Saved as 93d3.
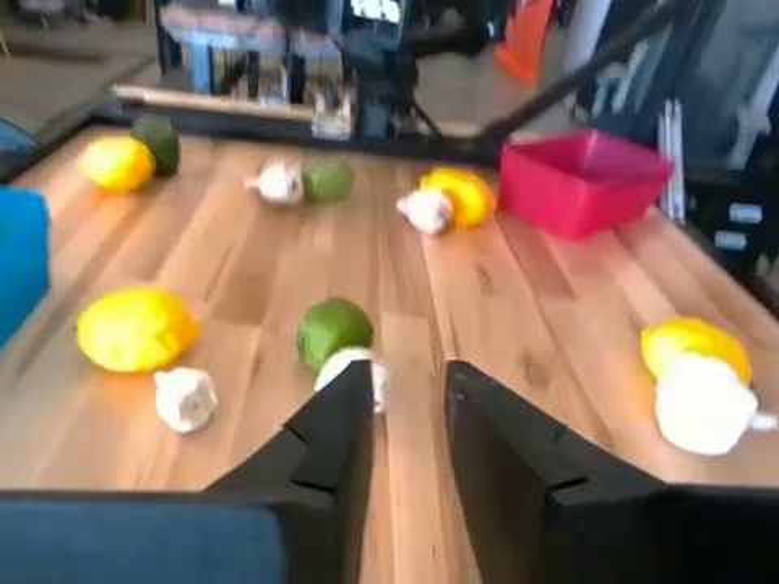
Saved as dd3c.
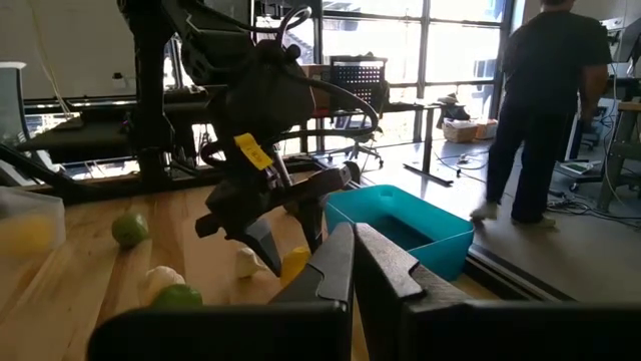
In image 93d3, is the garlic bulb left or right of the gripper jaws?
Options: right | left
left
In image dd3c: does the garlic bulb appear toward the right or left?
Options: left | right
left
